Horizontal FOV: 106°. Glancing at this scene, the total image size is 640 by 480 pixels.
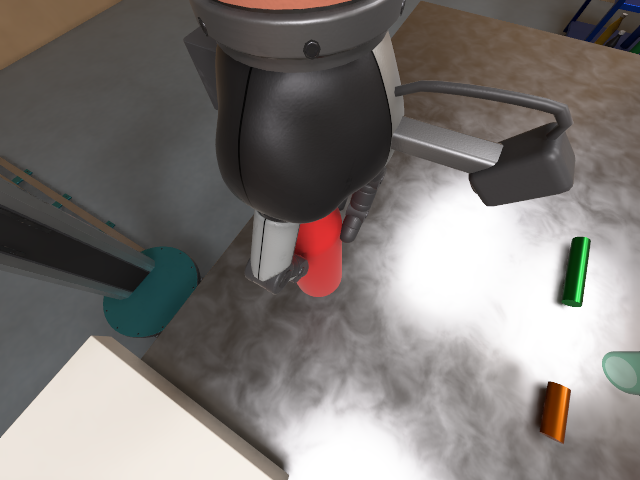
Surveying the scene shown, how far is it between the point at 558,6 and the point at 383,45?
4.357 metres

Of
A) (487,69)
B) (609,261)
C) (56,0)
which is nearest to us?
(609,261)

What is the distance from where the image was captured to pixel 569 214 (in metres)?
0.555

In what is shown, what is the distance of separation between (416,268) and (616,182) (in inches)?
22.01

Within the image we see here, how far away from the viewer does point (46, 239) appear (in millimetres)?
760

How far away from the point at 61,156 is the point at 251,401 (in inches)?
97.83

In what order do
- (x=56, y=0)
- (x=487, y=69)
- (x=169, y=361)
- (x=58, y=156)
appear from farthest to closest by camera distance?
(x=56, y=0) → (x=58, y=156) → (x=487, y=69) → (x=169, y=361)

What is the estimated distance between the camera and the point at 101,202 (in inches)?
65.36

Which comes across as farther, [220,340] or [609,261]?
[609,261]

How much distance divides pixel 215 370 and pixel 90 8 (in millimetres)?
4142

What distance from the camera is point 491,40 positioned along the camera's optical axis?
83.8 centimetres

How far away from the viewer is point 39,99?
2.105 metres

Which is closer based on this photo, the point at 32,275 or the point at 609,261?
the point at 609,261

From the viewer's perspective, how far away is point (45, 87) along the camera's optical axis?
7.122 ft

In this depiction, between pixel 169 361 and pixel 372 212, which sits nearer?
pixel 169 361

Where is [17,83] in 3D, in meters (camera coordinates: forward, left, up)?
(2.199, 2.727, 1.411)

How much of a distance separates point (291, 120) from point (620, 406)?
2.240 feet

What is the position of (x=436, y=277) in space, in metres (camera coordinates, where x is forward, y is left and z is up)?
(0.499, -0.238, -0.077)

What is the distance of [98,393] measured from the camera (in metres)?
0.383

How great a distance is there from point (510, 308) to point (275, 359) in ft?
1.502

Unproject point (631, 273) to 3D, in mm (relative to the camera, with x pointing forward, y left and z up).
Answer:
(497, -635, -68)

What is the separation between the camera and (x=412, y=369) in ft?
1.415

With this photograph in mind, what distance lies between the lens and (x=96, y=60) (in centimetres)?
232.7
